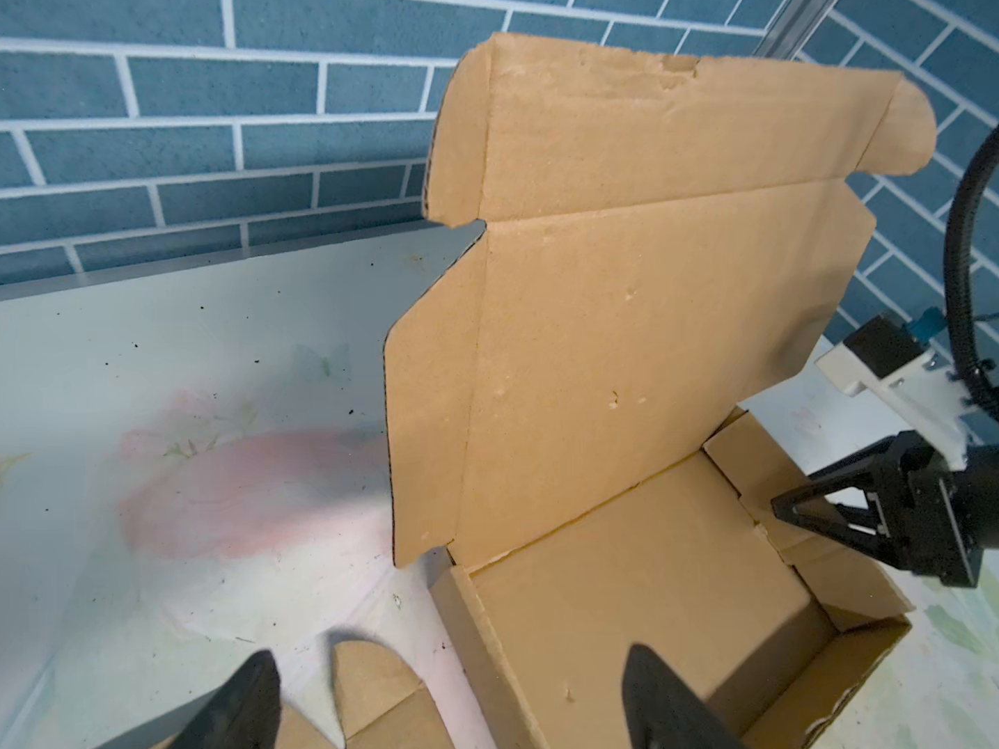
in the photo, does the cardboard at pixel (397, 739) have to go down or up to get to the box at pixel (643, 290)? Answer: Up
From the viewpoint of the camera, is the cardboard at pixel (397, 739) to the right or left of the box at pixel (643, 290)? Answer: Left
